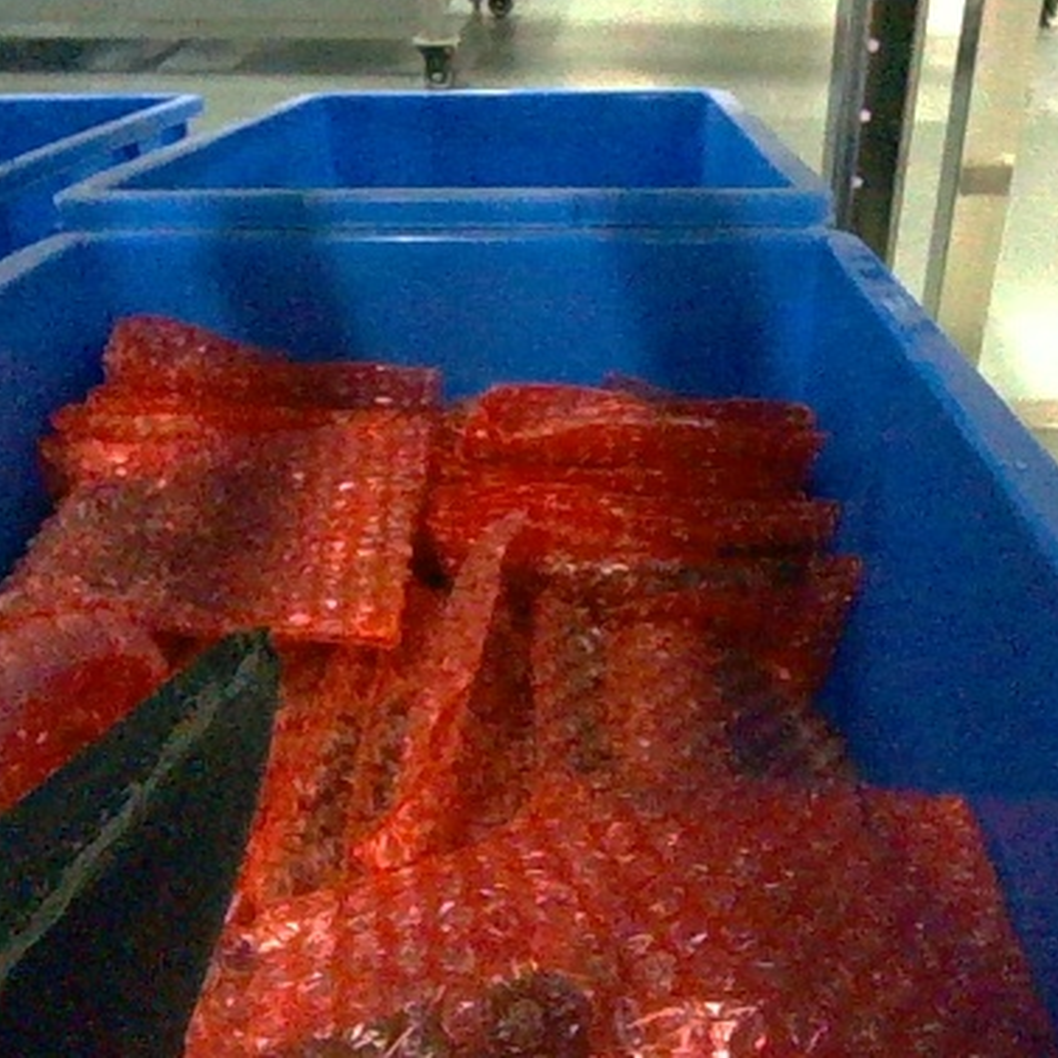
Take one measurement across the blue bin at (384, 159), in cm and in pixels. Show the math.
Actual size ≈ 35.2 cm
Opposite edges: (136, 159), (801, 159)
Apparent size = 801 - 136 = 665 px
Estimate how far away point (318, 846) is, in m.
0.270
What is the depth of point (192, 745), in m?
0.081
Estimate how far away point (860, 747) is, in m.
0.377
